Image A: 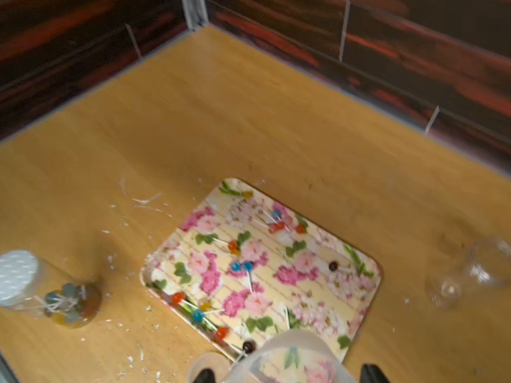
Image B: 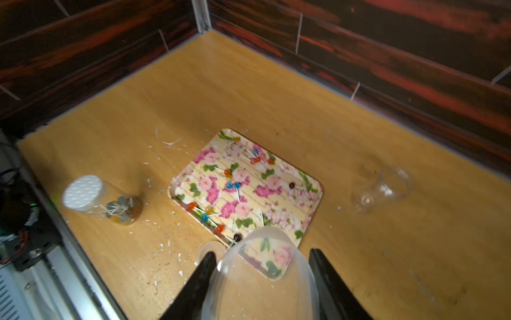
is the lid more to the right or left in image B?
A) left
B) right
A
